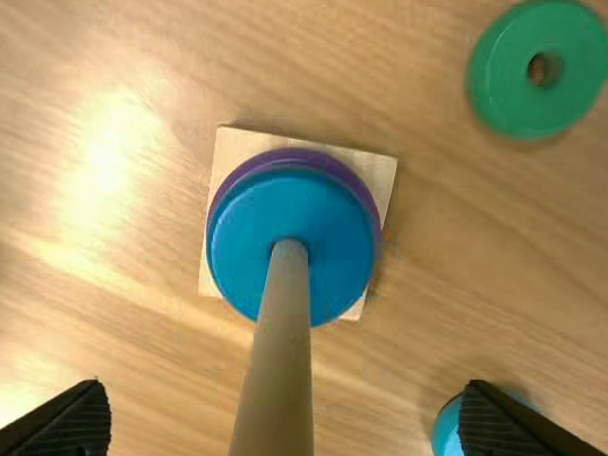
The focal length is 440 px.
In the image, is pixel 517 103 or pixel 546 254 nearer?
pixel 517 103

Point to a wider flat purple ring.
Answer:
[296,155]

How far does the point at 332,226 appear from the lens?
169 mm

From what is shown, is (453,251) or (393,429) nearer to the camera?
(453,251)

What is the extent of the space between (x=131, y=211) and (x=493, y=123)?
182 mm

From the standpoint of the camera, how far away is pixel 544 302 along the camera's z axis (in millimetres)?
242

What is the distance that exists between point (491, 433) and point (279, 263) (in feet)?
0.280

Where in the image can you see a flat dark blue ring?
(233,242)

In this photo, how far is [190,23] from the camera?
203 mm

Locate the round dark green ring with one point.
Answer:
(501,74)

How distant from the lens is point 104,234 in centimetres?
23.1

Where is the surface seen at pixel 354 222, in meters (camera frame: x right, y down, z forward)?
(0.019, -0.002, 0.169)

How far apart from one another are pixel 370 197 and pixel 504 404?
122 millimetres

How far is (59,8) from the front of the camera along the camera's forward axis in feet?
0.659

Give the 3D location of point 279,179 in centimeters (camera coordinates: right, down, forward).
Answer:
(-0.9, -1.8, 16.4)

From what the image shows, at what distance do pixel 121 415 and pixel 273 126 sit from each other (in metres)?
0.199

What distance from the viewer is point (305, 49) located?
20.6 cm

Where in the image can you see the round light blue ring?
(450, 452)

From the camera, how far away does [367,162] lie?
7.92 inches

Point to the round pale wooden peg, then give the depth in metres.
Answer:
(272, 401), 0.080 metres

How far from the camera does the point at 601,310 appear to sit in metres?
0.243

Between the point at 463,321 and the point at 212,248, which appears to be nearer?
the point at 212,248
